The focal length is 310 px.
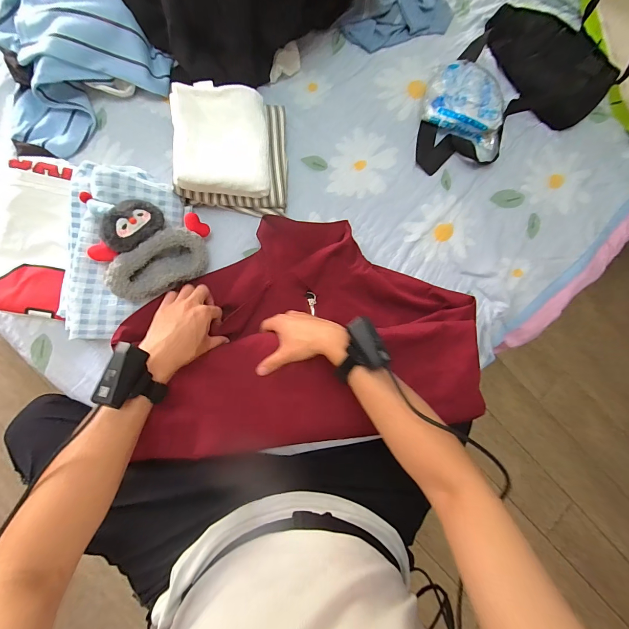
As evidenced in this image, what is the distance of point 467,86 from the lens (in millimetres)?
633

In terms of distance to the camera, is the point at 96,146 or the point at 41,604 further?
the point at 96,146

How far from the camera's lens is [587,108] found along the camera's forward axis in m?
0.69

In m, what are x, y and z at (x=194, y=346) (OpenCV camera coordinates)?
(-0.171, 0.046, 0.448)

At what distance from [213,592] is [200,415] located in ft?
0.80

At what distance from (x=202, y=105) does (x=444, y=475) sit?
2.092 feet

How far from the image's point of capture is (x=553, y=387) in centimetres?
105.5

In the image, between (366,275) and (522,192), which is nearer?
(366,275)

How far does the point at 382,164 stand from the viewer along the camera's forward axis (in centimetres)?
64.6

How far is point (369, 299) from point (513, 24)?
2.255ft

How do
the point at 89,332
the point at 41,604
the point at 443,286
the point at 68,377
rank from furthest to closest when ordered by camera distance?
1. the point at 443,286
2. the point at 68,377
3. the point at 89,332
4. the point at 41,604

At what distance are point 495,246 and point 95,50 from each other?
0.81 metres

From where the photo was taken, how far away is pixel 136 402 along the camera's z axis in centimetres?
37.1

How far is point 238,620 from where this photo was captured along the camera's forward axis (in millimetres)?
283

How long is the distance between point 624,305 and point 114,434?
1.44 metres

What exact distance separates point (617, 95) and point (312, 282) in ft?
2.80

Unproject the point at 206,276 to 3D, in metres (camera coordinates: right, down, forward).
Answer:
(-0.195, -0.068, 0.570)

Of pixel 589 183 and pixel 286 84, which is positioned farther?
pixel 589 183

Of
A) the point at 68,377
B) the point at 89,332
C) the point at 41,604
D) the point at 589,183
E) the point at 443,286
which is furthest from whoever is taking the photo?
the point at 589,183

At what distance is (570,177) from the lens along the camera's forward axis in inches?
27.69

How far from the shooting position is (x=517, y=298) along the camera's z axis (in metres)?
0.64

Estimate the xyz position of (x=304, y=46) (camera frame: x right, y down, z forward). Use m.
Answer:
(-0.022, -0.554, 0.650)

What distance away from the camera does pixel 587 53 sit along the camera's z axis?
674 millimetres
